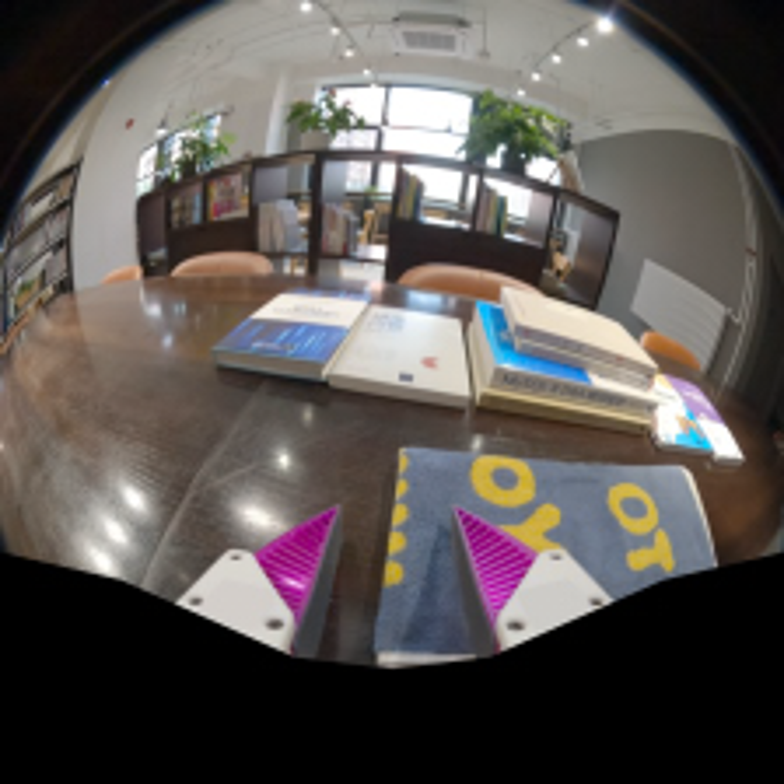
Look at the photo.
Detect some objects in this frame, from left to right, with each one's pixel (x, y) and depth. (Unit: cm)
1. orange chair: [215, 264], 72.4 cm
2. blue and white book: [295, 334], 35.6 cm
3. white book: [407, 355], 36.1 cm
4. dark wooden bookshelf: [446, 232], 123.0 cm
5. orange chair: [484, 285], 69.1 cm
6. cream book: [498, 400], 31.3 cm
7. blue and white book: [509, 369], 30.0 cm
8. white book: [575, 330], 32.5 cm
9. gray towel: [631, 530], 17.3 cm

